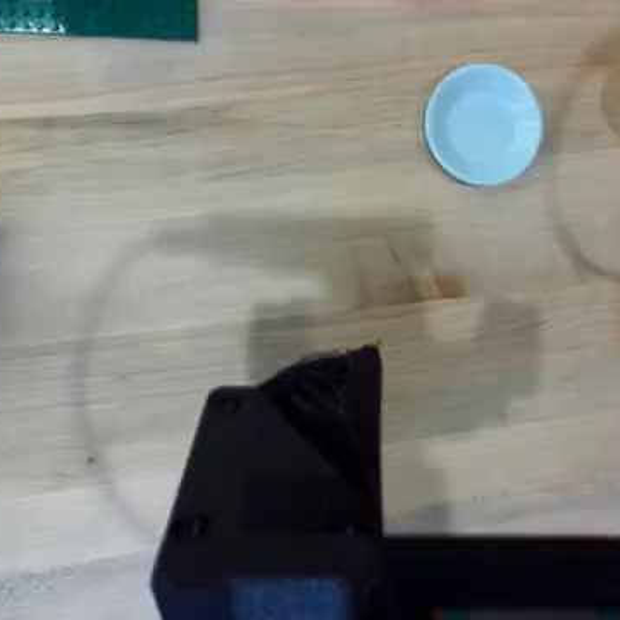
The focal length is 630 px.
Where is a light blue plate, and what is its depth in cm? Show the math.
Location: (484, 126)
Opposite edges: (483, 64), (483, 185)
Size in pixels = 185 - 64 = 121 px
True size ≈ 7.8 cm
Depth = focal length · true size / size in pixels = 630 · 7.8 / 121 = 40.6 cm
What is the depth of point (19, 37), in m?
0.38
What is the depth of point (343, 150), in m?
0.41
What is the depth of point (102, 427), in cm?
39.4
